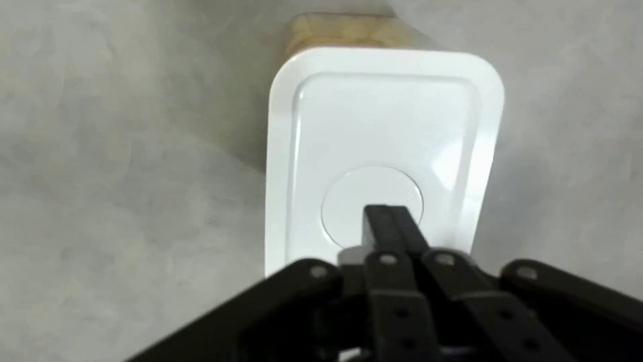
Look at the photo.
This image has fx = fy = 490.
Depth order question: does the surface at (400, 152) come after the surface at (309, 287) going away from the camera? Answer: Yep.
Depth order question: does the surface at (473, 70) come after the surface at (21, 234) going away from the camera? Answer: Nope.
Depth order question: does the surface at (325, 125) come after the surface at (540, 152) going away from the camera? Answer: Nope.
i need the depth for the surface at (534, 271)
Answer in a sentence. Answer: That's 12.2 cm.
